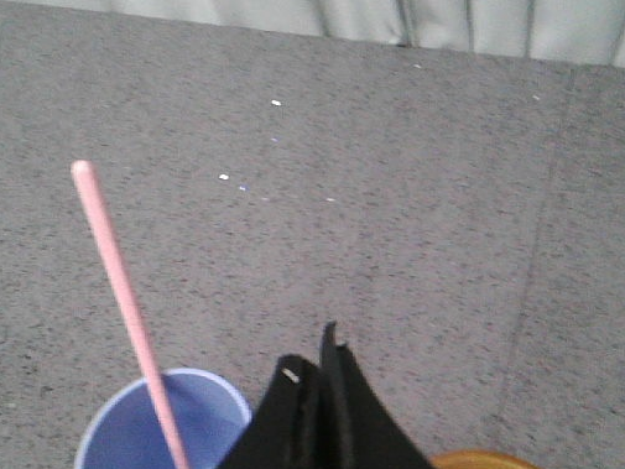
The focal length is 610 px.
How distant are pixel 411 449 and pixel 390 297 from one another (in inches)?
13.43

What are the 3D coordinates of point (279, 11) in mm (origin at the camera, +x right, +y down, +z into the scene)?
(-33, -221, 607)

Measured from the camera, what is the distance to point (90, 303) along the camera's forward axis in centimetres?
44.6

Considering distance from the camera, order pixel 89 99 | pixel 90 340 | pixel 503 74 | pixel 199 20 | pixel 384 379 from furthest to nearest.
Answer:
pixel 199 20 > pixel 89 99 > pixel 503 74 > pixel 90 340 > pixel 384 379

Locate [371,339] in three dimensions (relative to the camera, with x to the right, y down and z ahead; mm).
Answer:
(39, 69, 400)

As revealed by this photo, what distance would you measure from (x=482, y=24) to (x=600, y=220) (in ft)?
0.691

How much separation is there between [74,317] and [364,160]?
25.3cm

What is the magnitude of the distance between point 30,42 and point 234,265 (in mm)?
400

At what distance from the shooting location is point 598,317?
1.286 feet

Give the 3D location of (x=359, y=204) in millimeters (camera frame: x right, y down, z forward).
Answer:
(36, -23, 472)

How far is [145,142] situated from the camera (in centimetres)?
54.4

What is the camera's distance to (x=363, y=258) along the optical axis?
441mm

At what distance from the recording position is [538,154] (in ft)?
1.577

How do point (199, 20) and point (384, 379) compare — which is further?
point (199, 20)

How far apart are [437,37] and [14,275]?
41.7cm

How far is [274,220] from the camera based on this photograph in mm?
472

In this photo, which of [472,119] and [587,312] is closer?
[587,312]

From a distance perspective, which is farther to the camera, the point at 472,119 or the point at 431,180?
the point at 472,119

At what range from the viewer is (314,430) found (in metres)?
0.091

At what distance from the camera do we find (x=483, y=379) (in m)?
0.376

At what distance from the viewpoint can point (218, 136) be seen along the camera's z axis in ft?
1.765

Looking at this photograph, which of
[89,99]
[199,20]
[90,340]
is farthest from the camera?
[199,20]

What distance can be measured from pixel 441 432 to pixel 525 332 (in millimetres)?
87
